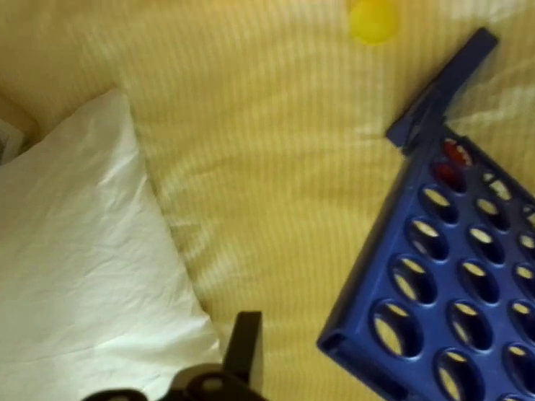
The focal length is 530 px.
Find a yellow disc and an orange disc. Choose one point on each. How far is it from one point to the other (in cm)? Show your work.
Yellow disc: at (375, 20), depth: about 34.5 cm
Orange disc: at (448, 176), depth: about 31.0 cm
Difference across the image: about 11.4 cm
Depth difference = 34.5 - 31.0 = 3.5 cm
Straight-line distance = sqrt(difference across the image^2 + depth difference^2) = sqrt(11.4^2 + 3.5^2) = 11.9 cm
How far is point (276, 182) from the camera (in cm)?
43.9
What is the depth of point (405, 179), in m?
0.285
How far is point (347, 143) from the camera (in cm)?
40.2
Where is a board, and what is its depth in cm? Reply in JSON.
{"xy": [442, 288], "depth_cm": 24.7}
